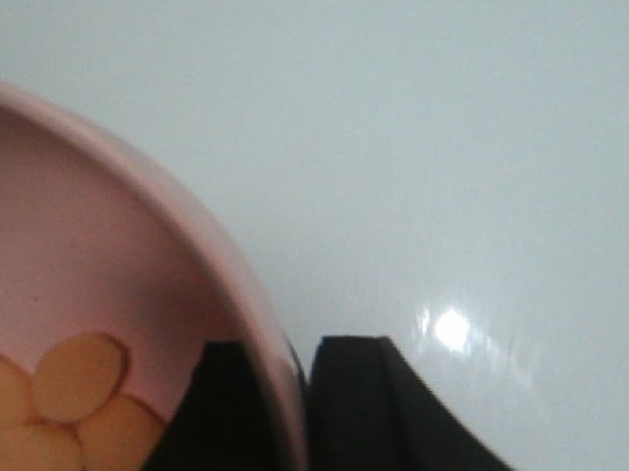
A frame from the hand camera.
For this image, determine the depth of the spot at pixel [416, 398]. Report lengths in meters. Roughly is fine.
approx. 0.10 m

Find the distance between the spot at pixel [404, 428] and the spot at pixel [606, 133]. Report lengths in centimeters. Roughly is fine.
approx. 42 cm

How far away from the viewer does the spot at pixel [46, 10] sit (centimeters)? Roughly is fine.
approx. 57 cm

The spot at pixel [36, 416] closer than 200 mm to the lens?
yes

